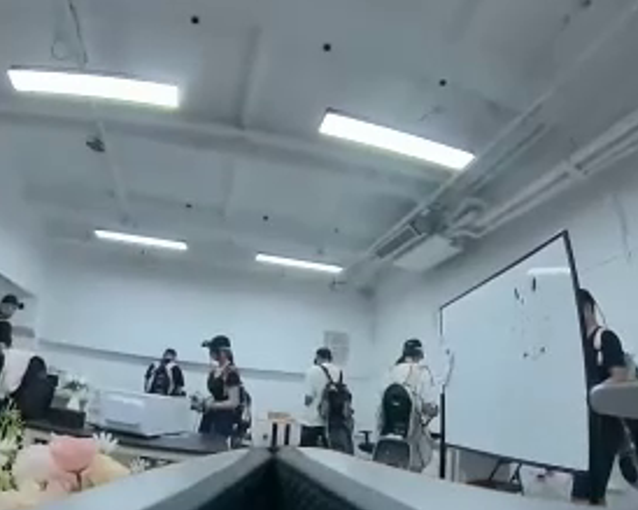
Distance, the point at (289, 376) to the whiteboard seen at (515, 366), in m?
I'd say 4.577 meters.

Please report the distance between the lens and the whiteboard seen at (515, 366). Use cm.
The camera is 154.8 centimeters from the whiteboard seen at (515, 366).

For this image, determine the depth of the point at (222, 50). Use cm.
275.4 centimeters or so.

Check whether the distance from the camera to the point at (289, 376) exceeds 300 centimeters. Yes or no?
Yes

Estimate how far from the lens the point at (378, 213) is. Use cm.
It's 501.1 centimeters away.

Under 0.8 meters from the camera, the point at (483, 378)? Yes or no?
No

